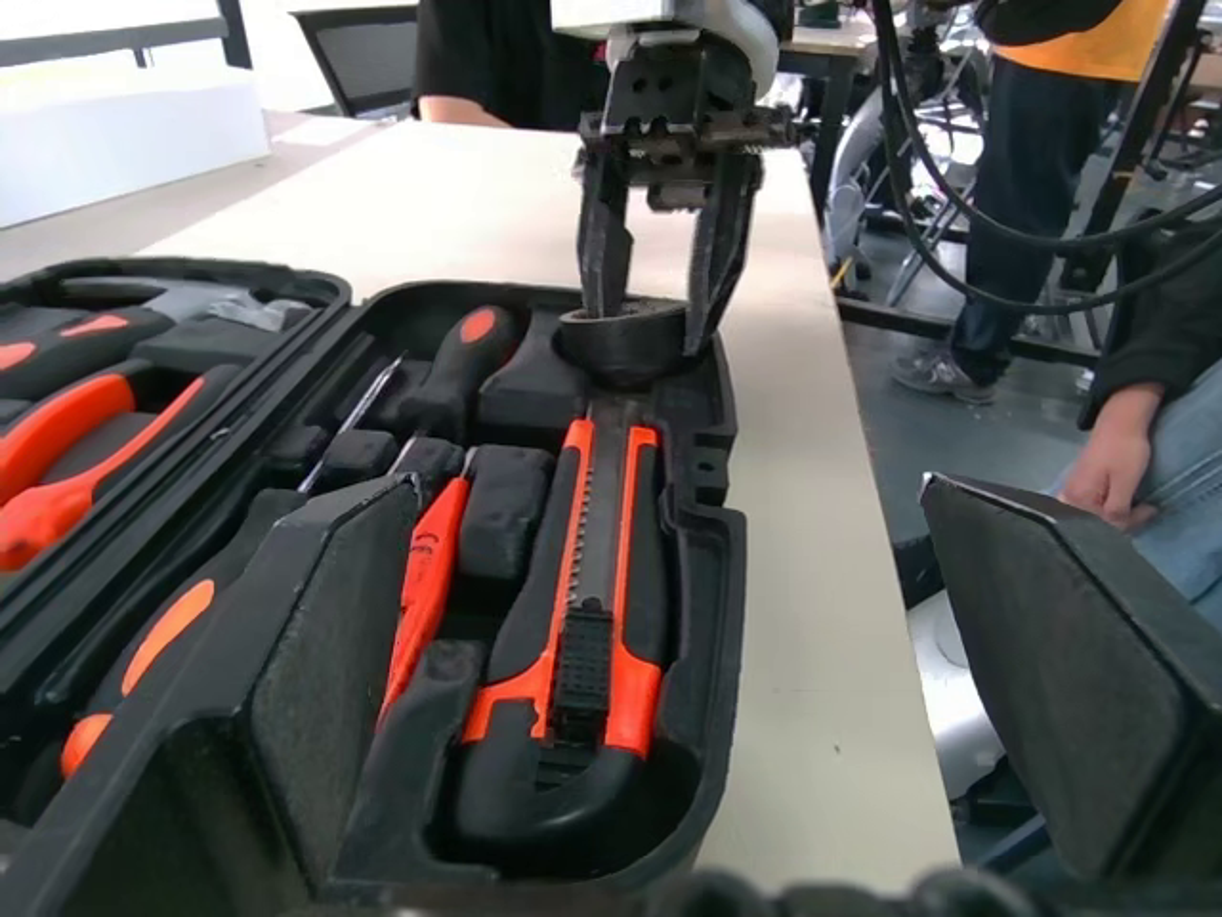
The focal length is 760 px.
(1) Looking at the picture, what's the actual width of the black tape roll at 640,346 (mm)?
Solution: 26 mm wide.
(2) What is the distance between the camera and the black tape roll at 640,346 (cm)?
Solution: I'd estimate 26 cm.
